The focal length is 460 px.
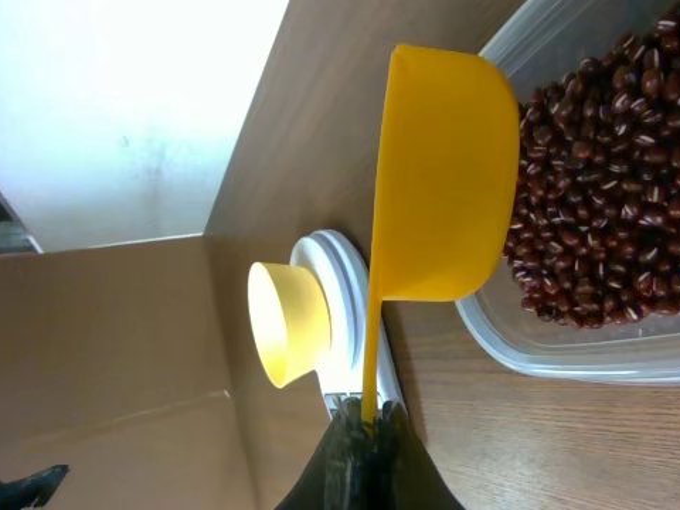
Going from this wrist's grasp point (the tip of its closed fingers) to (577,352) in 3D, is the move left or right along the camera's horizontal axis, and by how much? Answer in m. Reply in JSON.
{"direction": "right", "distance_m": 0.071}

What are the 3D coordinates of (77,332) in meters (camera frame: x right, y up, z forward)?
(-0.603, -0.178, 1.108)

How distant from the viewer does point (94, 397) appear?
1.082 meters

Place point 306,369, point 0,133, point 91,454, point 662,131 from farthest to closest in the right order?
point 91,454
point 0,133
point 306,369
point 662,131

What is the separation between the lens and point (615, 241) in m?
0.155

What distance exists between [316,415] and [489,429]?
35.3 cm

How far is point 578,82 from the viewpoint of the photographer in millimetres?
156

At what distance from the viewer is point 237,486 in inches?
44.11

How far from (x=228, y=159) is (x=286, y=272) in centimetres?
50.8

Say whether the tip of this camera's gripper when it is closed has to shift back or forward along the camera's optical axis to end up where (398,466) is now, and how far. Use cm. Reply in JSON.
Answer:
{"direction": "back", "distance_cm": 3.0}

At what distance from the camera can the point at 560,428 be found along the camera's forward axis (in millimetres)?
242

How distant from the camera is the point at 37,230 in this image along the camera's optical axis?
1.011 meters

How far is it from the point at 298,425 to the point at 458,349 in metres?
0.444

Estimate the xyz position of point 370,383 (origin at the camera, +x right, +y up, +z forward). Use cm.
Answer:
(0.6, -2.4, 8.6)

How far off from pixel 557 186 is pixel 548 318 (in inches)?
2.02

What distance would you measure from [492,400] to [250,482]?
0.999 m

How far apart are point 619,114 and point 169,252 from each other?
120.1 centimetres

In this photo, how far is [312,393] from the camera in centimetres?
61.6

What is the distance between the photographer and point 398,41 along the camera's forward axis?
333mm

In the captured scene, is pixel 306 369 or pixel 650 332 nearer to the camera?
pixel 650 332

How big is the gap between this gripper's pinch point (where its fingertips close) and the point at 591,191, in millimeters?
119

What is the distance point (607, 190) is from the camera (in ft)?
0.505

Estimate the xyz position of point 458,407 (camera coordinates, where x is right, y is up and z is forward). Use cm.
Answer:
(8.5, -10.9, 32.4)

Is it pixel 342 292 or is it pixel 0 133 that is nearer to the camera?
pixel 342 292

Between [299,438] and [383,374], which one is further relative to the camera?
[299,438]

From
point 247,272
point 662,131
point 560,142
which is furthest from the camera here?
point 247,272

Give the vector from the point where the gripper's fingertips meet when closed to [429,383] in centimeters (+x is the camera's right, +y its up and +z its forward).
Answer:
(6.2, -6.5, 25.8)
